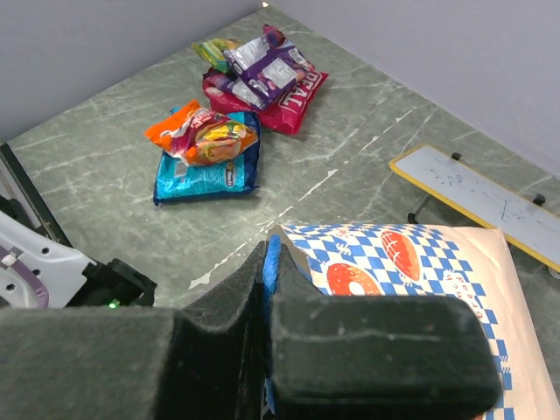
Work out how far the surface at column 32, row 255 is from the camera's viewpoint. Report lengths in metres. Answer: 0.265 metres
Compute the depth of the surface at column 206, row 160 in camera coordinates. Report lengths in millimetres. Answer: 548 millimetres
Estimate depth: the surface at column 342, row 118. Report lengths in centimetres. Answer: 69.3 centimetres
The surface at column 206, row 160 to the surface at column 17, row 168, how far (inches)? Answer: 15.7 inches
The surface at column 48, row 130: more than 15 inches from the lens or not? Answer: Yes
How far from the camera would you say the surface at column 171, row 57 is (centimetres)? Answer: 80.7 centimetres
